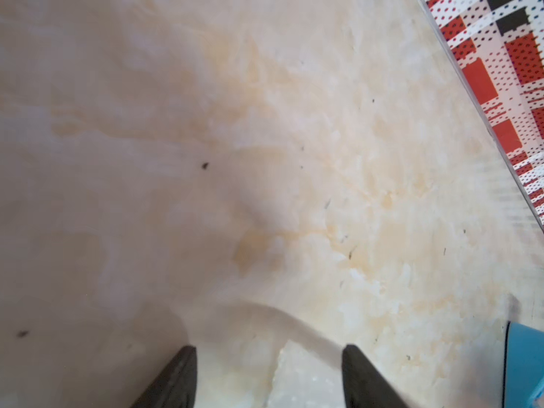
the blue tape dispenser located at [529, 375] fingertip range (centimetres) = 37.2
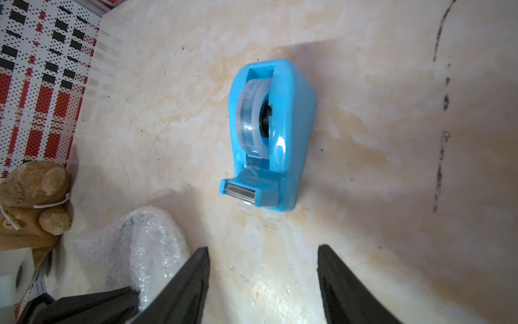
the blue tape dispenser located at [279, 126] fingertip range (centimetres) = 7.4
